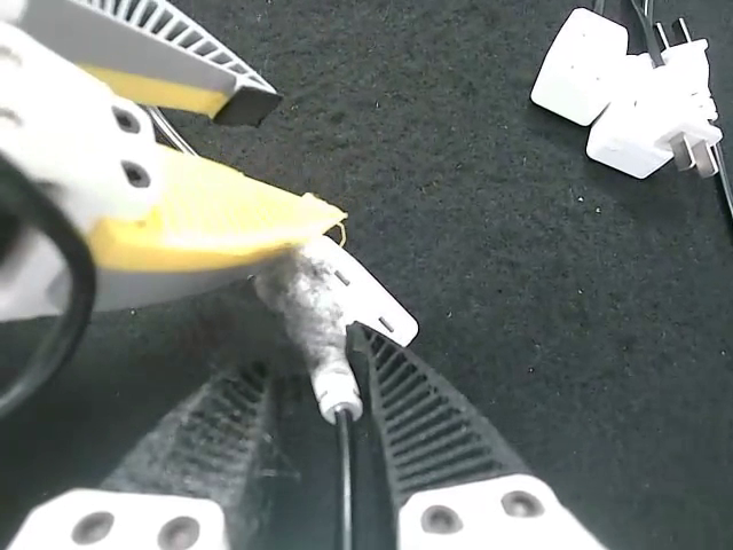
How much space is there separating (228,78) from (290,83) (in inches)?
4.58

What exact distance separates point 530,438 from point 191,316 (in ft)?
0.417

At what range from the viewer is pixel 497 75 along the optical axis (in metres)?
0.239

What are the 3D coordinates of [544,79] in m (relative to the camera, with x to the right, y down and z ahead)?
(0.080, -0.082, 0.227)

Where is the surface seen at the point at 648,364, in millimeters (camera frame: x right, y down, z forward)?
(110, 37, 199)

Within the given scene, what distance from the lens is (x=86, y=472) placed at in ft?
0.539

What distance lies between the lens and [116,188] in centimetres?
7.2

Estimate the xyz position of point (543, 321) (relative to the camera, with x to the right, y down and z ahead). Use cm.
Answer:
(7.0, 2.1, 20.0)

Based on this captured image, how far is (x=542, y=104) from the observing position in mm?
232

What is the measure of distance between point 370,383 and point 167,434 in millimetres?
40

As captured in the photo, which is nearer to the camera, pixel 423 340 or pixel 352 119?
pixel 423 340

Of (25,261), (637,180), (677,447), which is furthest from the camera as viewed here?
(637,180)

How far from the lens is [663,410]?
193 mm

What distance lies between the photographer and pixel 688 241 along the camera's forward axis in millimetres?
220

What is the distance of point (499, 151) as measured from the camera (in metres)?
0.225

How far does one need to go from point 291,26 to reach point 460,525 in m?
0.220

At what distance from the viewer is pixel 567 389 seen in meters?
0.192

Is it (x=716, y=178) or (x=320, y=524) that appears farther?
(x=716, y=178)

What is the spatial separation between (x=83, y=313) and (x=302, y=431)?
11.3cm

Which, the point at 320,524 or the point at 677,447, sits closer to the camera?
the point at 320,524

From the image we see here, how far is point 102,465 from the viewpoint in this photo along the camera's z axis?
16.6 centimetres

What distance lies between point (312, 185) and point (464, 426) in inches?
5.39

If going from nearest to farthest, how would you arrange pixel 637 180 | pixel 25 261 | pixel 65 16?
pixel 25 261, pixel 65 16, pixel 637 180
